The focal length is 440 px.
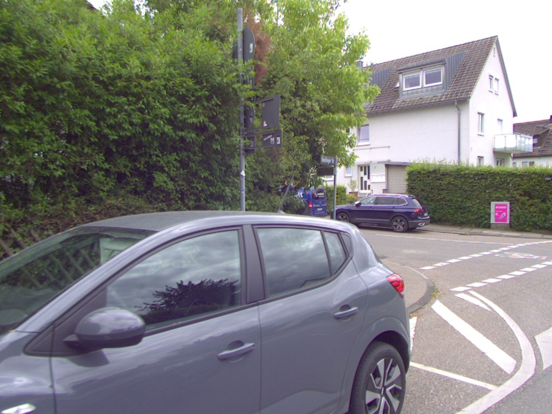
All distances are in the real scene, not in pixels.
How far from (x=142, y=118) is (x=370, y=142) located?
2815 centimetres

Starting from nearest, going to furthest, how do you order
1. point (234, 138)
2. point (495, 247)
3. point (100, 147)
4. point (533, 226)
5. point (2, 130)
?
point (2, 130)
point (100, 147)
point (234, 138)
point (495, 247)
point (533, 226)

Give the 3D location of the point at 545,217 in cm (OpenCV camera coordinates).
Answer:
(1215, 45, 2085)

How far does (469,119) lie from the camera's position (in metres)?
28.0

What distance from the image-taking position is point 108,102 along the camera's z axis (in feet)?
17.4

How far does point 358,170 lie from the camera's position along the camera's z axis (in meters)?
33.1

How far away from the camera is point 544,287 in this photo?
29.2 ft

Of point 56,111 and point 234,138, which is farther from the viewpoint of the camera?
point 234,138

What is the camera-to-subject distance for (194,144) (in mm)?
6230

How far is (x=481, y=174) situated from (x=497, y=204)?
1.56m

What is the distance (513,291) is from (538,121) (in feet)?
181

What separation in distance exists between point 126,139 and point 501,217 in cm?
2006

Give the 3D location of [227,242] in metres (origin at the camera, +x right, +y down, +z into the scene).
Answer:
(-0.28, 0.19, 2.49)

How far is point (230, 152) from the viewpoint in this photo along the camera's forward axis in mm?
7320

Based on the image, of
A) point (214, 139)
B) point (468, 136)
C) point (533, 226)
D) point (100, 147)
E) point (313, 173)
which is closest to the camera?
point (100, 147)

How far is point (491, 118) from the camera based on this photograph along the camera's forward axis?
102ft

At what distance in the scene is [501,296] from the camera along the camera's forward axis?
8.05 metres

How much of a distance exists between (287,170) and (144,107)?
432 cm

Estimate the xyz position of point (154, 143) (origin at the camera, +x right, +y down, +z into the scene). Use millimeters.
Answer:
(-1603, -795, 5716)

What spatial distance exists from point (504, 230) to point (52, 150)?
2044 centimetres

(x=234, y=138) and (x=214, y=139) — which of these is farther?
(x=234, y=138)

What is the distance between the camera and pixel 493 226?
70.9 ft

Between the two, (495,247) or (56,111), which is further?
(495,247)
